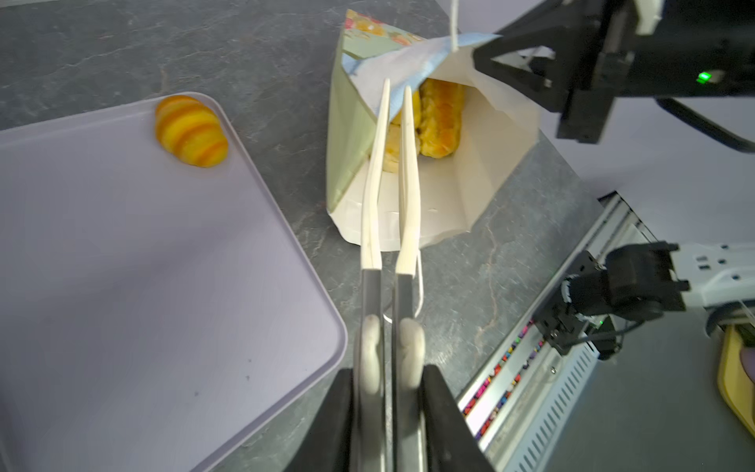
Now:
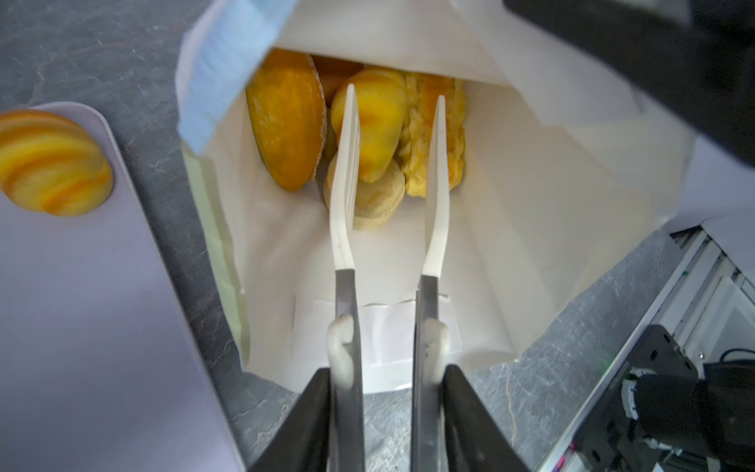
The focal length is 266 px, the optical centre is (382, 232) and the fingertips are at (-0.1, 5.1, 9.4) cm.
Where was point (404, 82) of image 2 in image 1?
[425, 81]
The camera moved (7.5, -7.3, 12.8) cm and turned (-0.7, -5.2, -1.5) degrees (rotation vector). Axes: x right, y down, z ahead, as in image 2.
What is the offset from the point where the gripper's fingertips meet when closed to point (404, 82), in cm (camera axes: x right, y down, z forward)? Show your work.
Match in image 1: (425, 81)
Lens distortion: small
With the camera's turn undone = (425, 81) rotated by (0.7, 5.2, 1.5) degrees = (455, 75)
Parallax in x = 455 - 404 = 51 px
Pixels from centre = 455 - 382 = 73 px
Depth = (focal length × move right - pixels from centre × move ahead) / parallax = (266 × 7.5 - 73 × 12.8) / 51 = (1995 - 934.4) / 51 = 1060.6 / 51 = 20.8 cm
Right of the camera ≈ 1.7 cm
Down from the camera ≈ -11.0 cm
From the fingertips = (right, down, depth) - fingertips = (1.7, -11.0, 20.8) - (-0.1, 5.1, 9.4) = (1.8, -16.1, 11.4) cm
Is that point where the fingertips would close? no
